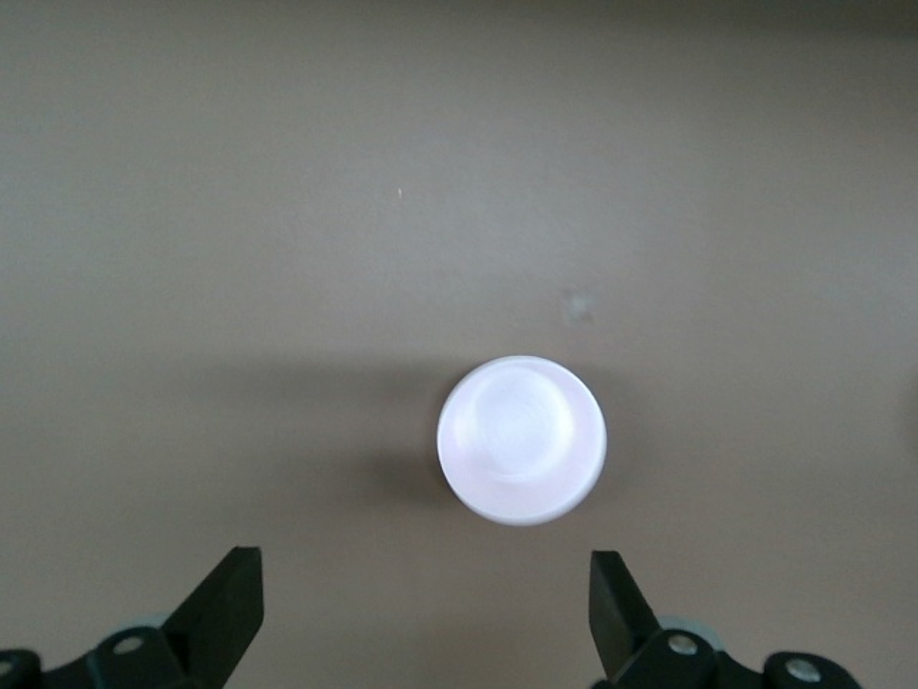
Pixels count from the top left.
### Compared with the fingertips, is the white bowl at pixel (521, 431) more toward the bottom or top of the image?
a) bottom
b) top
b) top

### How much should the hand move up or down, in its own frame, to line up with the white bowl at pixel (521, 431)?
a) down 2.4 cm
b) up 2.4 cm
a) down 2.4 cm

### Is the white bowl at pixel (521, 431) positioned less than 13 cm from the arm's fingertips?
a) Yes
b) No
b) No

